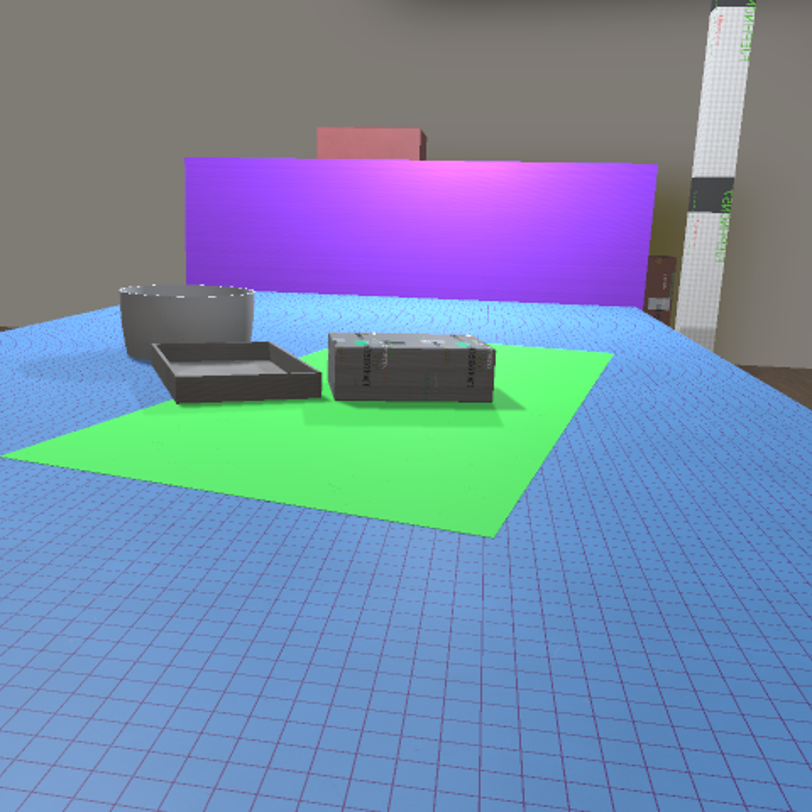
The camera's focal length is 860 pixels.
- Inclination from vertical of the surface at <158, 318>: 3°
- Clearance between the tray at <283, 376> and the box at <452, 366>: 9 mm
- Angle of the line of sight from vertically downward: 78°
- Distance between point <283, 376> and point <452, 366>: 130 mm
